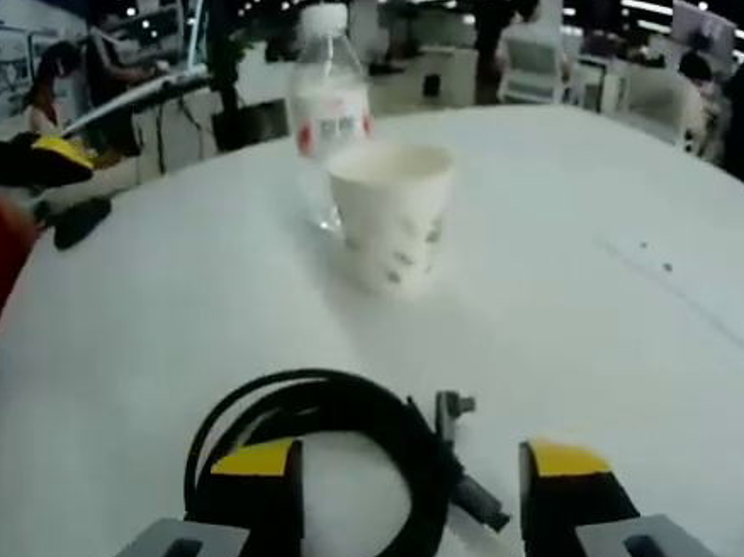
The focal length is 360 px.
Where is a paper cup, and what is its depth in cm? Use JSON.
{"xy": [391, 187], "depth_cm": 17.2}
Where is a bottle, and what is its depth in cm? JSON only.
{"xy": [326, 99], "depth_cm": 21.9}
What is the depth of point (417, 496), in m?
0.121
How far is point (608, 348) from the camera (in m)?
0.186
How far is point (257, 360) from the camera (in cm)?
18.2
